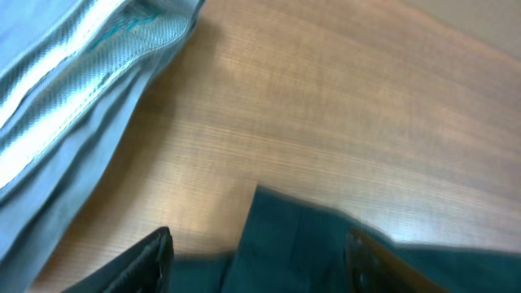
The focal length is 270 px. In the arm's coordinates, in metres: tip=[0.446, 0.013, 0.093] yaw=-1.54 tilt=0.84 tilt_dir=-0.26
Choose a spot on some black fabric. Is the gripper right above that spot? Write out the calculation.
Black fabric: at (301, 243)
Going straight down, the gripper lands at: (214, 239)
Gap right in the image ≈ 0.069 m
Gap up in the image ≈ -0.002 m
Image right, in the arm's axes = (cos(yaw), sin(yaw)) = (cos(-1.54), sin(-1.54)) = (0.031, -1.000)
Image up, in the arm's axes = (-sin(yaw), cos(yaw)) = (1.000, 0.031)
Move = gap right × image right + gap up × image up = 0.069 × (0.031, -1.000) + (-0.002) × (1.000, 0.031) = (0.000, -0.069) m
Goal = tip + move = (0.446, 0.013) + (0.000, -0.069) = (0.446, -0.056) m
Length of the move = √(0.000² + (-0.069)²) = 0.069 m
Lined up (within 0.02 m)? 0.069 ≥ 0.02, so no
